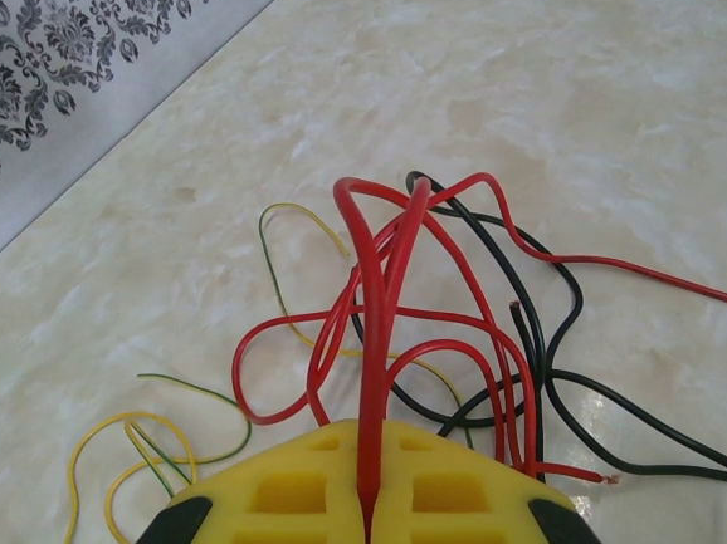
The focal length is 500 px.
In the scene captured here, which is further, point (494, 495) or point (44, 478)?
point (44, 478)

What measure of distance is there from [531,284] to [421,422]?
0.081 meters

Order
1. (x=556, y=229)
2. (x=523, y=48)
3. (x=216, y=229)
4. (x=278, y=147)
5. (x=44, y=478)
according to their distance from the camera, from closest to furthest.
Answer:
(x=44, y=478), (x=556, y=229), (x=216, y=229), (x=278, y=147), (x=523, y=48)

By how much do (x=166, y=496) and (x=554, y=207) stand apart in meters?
0.217

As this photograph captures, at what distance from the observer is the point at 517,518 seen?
0.061 m

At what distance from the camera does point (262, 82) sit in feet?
1.172

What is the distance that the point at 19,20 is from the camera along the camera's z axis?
0.882 feet

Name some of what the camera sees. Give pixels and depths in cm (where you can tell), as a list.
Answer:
- counter [575, 74]: 31.1 cm
- red cable [376, 338]

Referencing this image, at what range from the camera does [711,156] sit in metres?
0.254

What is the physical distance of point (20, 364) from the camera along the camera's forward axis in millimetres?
238

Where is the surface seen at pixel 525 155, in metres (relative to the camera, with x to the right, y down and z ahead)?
(0.090, -0.065, 0.274)

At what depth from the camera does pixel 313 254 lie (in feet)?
0.831

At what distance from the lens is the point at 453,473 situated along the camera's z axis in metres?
0.073

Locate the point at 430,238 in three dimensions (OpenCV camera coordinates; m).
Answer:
(0.034, -0.017, 0.249)

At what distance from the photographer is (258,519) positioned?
0.198 feet

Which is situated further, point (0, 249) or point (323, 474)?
point (0, 249)

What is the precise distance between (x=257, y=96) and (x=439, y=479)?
328 millimetres

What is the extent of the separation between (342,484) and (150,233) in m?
0.248
